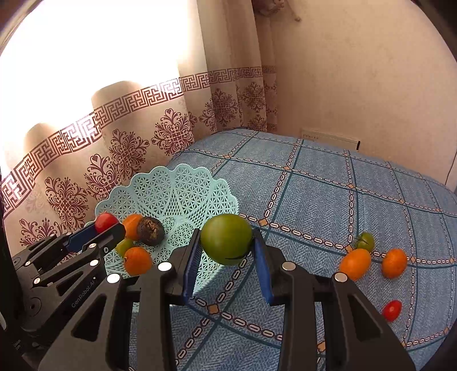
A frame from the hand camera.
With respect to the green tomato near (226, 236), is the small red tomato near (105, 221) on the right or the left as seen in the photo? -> Left.
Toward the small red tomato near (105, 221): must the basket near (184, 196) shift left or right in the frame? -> Left.
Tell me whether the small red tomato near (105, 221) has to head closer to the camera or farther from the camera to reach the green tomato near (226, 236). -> Closer.
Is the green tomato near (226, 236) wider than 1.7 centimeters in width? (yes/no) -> Yes.
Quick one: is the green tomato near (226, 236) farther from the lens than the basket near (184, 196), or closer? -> Closer.
